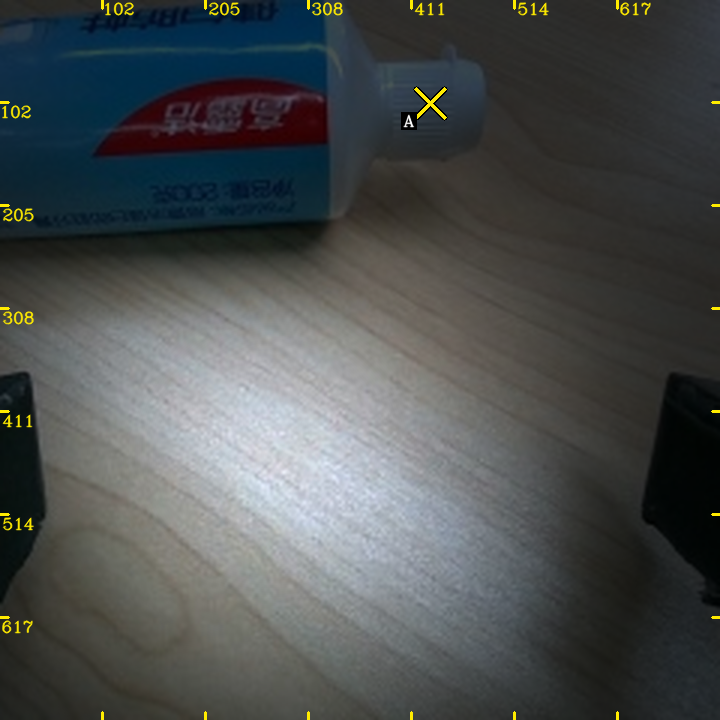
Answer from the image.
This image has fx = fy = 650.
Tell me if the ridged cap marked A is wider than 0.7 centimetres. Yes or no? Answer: Yes.
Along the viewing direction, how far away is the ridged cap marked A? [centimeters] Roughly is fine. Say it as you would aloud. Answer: Eleven centimetres.
